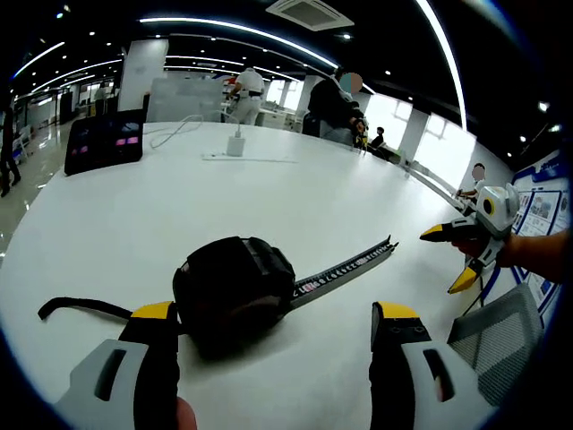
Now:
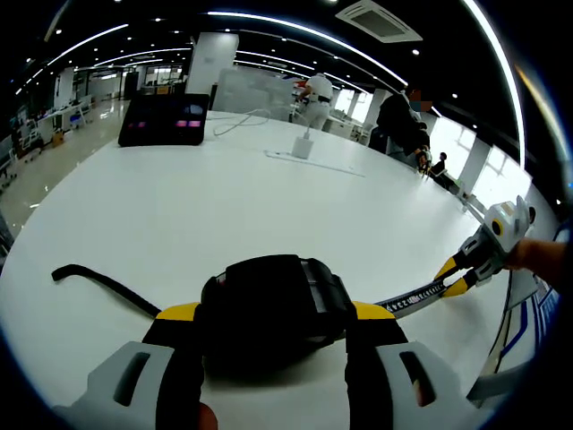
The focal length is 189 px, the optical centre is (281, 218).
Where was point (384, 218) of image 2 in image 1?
[322, 197]
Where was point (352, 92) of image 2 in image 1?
[282, 82]
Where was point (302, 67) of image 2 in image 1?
[231, 64]
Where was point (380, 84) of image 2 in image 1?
[311, 71]
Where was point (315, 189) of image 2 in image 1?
[253, 182]
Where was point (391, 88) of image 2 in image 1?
[322, 73]
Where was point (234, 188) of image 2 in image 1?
[178, 196]
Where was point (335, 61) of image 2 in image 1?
[264, 54]
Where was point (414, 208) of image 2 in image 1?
[351, 183]
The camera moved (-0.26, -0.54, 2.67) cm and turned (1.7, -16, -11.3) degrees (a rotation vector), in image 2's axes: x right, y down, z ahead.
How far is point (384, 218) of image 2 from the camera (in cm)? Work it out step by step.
Match in image 1: (322, 197)
Lens distortion: too large to triangulate
Estimated depth ≈ 34.6 cm
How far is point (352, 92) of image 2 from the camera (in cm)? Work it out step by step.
Match in image 1: (282, 82)
Lens distortion: too large to triangulate
Estimated depth ≈ 515.4 cm
